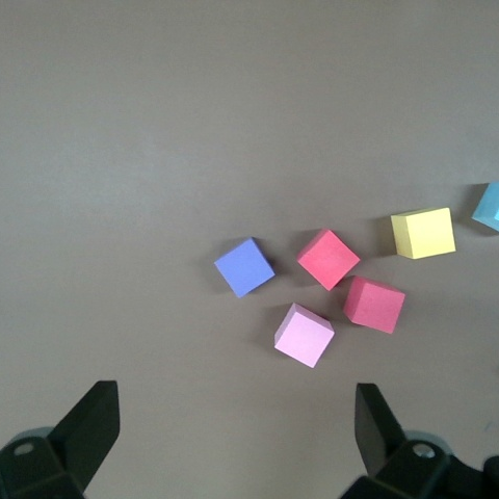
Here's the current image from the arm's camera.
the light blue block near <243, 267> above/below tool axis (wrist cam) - Up 10 millimetres
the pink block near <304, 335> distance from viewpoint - 564 millimetres
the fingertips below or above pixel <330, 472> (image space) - Above
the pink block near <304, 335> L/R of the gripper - Right
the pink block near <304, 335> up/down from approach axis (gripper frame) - Down 86 millimetres
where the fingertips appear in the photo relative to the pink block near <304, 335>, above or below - Below
